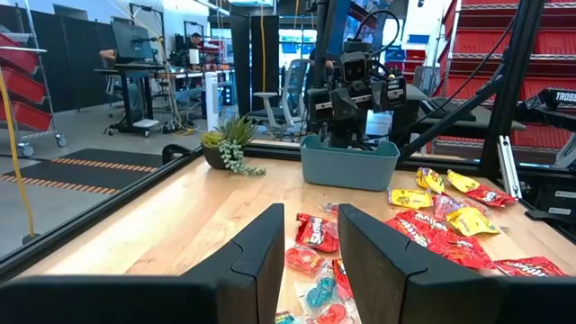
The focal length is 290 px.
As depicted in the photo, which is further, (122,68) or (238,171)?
(122,68)

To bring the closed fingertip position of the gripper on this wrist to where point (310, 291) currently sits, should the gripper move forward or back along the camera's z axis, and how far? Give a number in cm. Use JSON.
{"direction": "forward", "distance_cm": 21.5}

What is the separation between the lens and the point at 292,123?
11.075 feet

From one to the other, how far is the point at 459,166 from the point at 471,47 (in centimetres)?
224.9

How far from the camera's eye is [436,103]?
1.216m

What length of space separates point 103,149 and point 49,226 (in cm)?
186.8

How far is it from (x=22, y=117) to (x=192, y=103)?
2.327 m

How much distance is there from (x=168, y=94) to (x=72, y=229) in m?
4.541

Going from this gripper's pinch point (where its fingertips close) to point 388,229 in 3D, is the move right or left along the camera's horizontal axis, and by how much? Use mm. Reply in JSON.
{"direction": "right", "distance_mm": 17}

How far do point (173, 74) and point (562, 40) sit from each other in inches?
176.82

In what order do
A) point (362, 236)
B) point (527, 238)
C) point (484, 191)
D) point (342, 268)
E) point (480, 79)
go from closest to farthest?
1. point (362, 236)
2. point (342, 268)
3. point (527, 238)
4. point (484, 191)
5. point (480, 79)

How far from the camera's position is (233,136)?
0.671 metres

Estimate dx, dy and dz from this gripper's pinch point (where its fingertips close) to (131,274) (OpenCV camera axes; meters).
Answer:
(-0.198, 0.110, 0.233)

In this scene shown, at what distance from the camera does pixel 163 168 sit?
634 millimetres

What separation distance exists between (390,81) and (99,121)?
5.284 m

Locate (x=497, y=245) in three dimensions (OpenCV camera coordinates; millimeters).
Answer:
(307, 119, 429)

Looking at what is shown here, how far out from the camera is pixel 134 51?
3.861 meters

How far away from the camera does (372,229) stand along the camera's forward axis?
3.22 inches

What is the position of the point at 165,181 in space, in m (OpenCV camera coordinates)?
(-0.263, 0.034, 0.612)

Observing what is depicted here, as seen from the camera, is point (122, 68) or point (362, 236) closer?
point (362, 236)

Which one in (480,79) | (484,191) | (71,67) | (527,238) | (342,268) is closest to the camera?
(342,268)

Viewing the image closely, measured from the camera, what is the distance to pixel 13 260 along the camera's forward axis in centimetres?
33.4

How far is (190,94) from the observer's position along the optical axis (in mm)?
4882

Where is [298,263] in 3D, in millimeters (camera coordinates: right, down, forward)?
(10, 123, 365)

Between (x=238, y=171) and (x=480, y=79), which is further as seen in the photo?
(x=480, y=79)

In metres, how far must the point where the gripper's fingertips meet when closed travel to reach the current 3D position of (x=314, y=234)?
0.318

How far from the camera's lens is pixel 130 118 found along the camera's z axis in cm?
412.9
